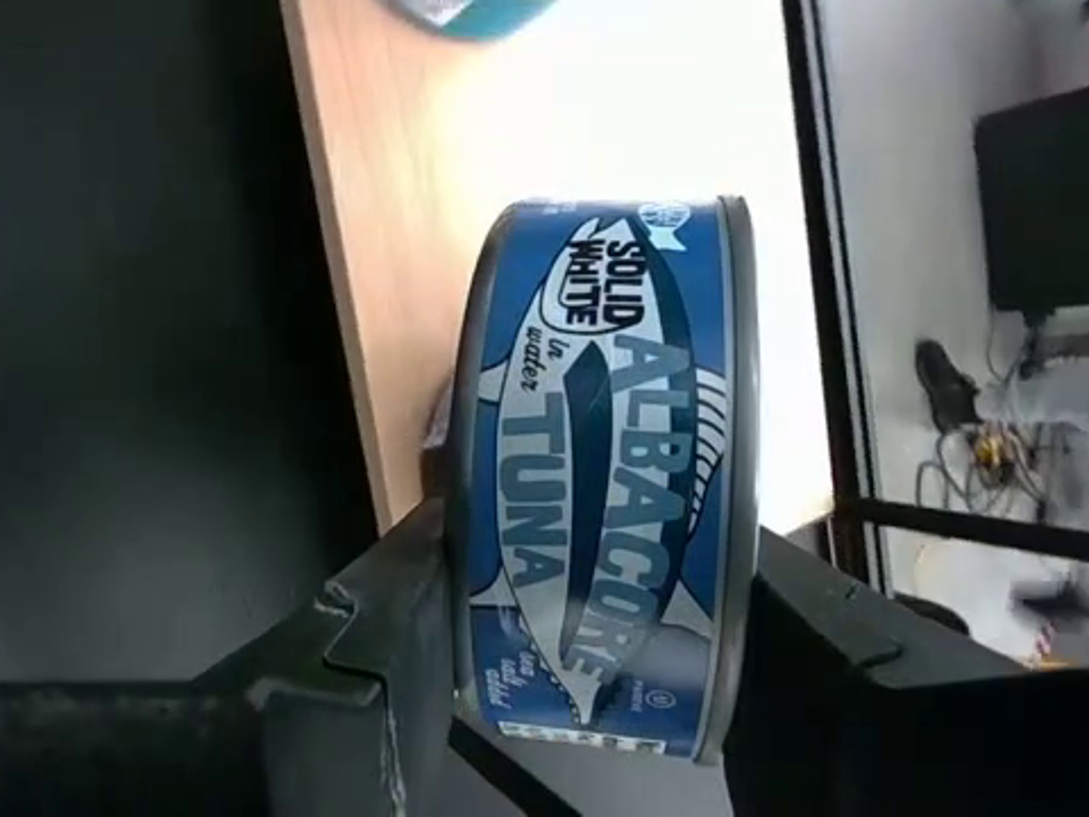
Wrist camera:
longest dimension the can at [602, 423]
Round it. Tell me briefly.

It comes to about 3 inches.

